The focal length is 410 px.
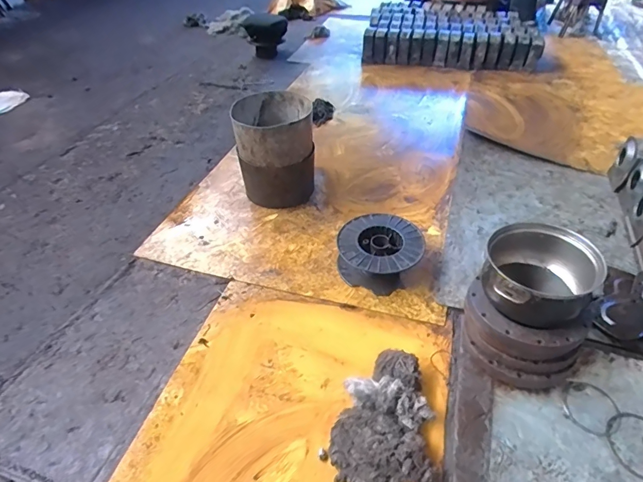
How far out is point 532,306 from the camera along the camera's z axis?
0.808 meters

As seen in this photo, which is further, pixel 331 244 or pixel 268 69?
pixel 268 69

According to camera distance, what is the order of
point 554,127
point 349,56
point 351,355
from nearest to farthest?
point 351,355 → point 554,127 → point 349,56

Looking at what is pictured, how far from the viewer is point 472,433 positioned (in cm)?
83.5

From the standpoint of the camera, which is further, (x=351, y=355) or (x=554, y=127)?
(x=554, y=127)

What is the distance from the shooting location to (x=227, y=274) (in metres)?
1.268

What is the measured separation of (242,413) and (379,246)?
1.885 feet

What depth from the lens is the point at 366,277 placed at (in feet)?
3.867

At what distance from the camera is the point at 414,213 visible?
140.6 centimetres

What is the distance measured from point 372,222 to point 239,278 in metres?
0.443

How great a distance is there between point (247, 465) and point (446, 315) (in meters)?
0.602

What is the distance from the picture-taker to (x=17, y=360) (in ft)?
3.840

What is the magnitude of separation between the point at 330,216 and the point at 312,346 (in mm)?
516

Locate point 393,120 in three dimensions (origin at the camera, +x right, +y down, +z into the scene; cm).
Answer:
(33.9, -56.7, 191.1)

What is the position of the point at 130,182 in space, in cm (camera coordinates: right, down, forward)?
(-89.1, -27.2, 189.7)

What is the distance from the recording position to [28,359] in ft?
3.829

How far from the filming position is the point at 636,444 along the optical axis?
0.817 m

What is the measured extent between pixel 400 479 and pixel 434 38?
89.21 inches

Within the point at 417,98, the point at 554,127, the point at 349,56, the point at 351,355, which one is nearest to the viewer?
the point at 351,355

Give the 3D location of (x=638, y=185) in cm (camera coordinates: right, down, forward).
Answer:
(100.9, -17.8, 129.9)

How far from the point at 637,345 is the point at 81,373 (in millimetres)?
1424

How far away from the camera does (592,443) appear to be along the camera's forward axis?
2.694 feet

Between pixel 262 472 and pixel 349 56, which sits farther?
pixel 349 56
